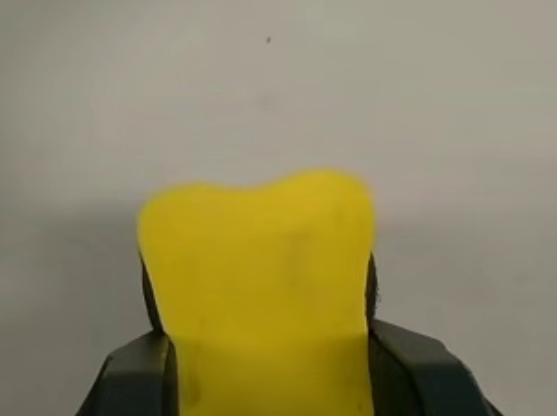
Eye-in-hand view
(1) Is the point at (228,302) or is the point at (278,48) the farther one from the camera?
Solution: The point at (278,48).
(2) Is the point at (406,396) or is the point at (237,102) the farther one from the camera?
Solution: The point at (237,102).
(3) Is the point at (237,252) or is the point at (272,84) the farther one from the camera?
Solution: The point at (272,84).
(4) What's the z-distance of the point at (350,405) from the camera? A rough figure will do.
Solution: ~9 cm.
